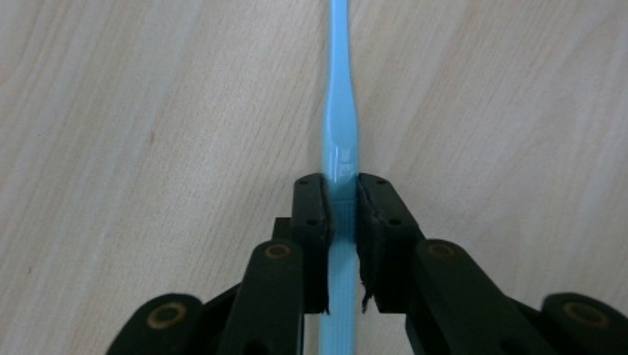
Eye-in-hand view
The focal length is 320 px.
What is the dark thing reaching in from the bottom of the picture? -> It's a black gripper with two jaws.
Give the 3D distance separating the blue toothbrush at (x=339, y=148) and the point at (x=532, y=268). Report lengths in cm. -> 8.5 centimeters
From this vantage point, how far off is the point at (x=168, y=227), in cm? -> 11.4 centimeters
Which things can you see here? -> Black gripper, light blue toothbrush-like handle, pale wood-grain surface
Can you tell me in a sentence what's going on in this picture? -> A black two-fingered gripper is closed around a slender light blue object that looks like a toothbrush handle, above a pale wood-grain surface.
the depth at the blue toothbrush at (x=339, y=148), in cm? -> 9.7 centimeters
